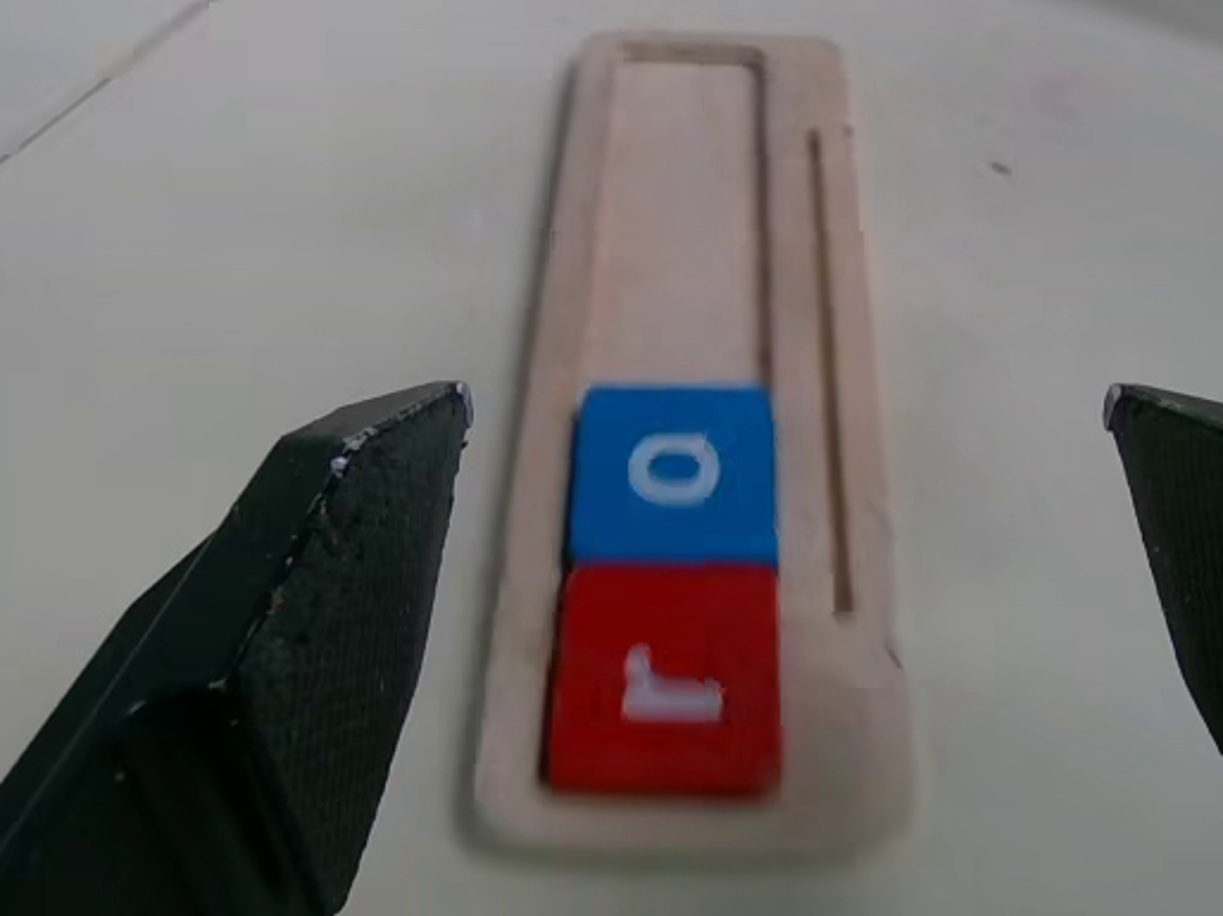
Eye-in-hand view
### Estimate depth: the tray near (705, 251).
It's about 18 centimeters away.

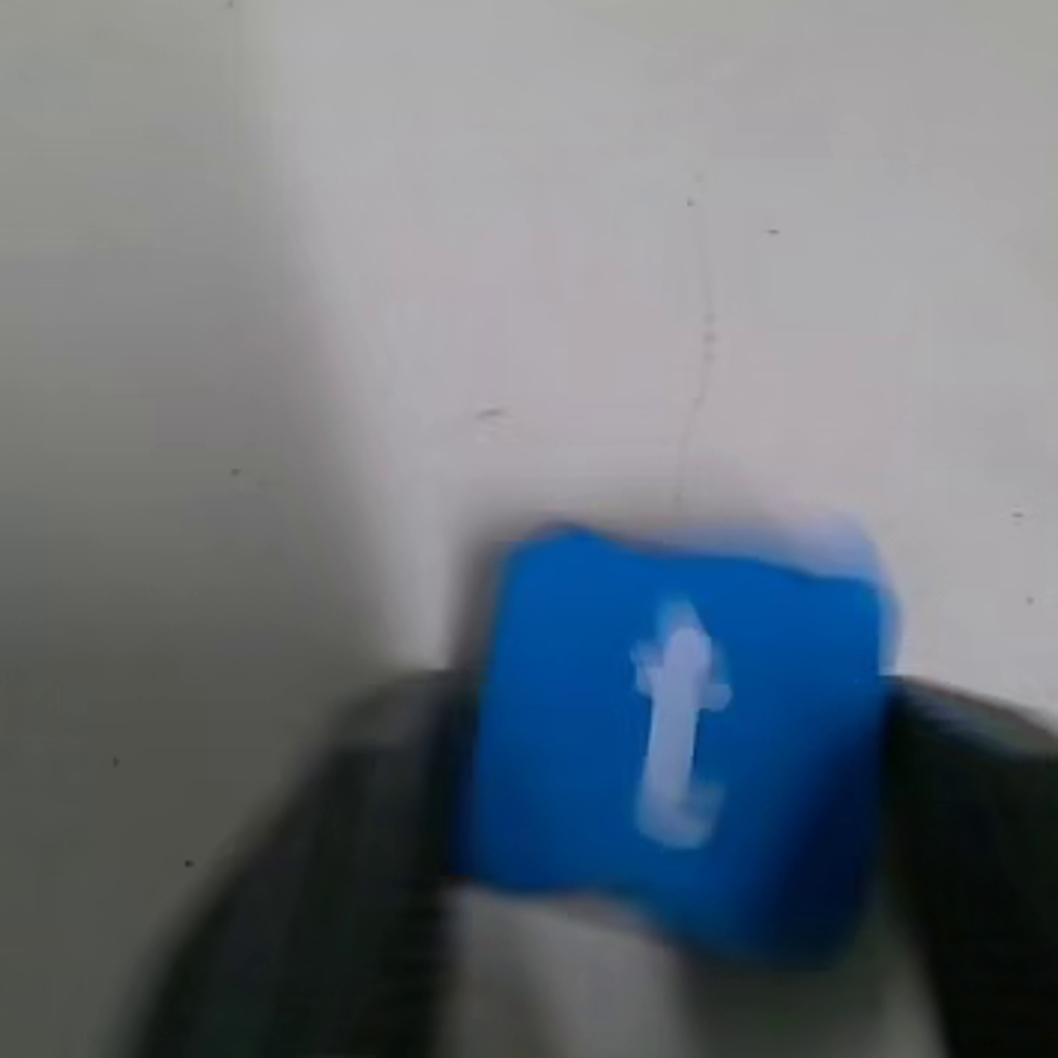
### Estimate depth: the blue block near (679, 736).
It's about 9 centimeters away.

